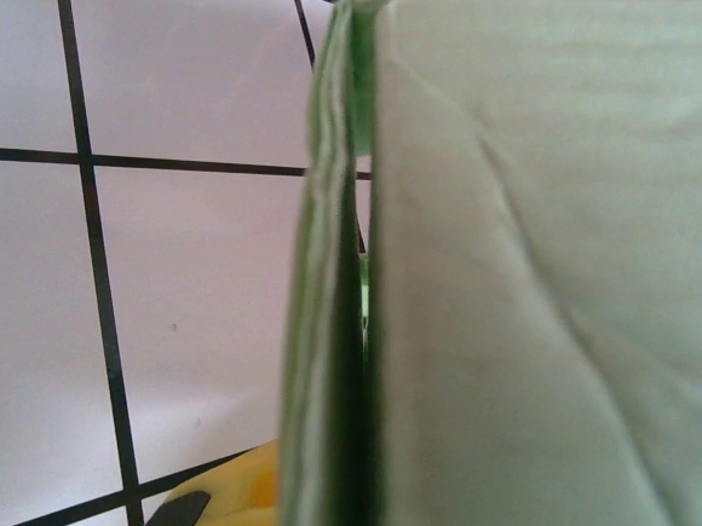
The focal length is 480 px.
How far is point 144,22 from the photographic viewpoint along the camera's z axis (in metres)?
0.178

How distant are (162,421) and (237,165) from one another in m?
0.094

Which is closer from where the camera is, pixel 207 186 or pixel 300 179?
pixel 207 186

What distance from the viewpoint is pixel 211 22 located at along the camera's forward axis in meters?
0.196

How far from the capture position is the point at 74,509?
0.120 m

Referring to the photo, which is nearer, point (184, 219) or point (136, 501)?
point (136, 501)

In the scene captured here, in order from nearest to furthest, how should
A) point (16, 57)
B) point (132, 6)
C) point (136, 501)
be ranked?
point (136, 501) → point (16, 57) → point (132, 6)

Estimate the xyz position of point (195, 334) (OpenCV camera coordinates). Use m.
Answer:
(-0.049, 0.023, 0.152)

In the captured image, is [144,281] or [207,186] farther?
[207,186]

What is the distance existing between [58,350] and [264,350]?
0.060 meters

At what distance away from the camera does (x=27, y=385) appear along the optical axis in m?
0.123

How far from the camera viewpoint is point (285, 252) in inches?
7.11

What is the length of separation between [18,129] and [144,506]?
0.114 metres

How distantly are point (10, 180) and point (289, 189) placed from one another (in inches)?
3.60

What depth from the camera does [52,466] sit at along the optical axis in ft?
0.395

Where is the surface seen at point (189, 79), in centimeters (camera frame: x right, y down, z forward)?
(-6.1, -6.9, 18.1)

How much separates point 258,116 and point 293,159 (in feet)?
0.071

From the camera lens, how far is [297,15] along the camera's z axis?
0.744ft

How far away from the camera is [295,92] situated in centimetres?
21.0

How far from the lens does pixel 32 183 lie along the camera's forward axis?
139 millimetres

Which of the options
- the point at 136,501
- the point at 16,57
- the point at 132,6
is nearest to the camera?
the point at 136,501

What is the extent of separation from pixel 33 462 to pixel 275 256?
0.094 metres

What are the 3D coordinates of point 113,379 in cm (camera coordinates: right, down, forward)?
(-6.7, 3.3, 13.4)
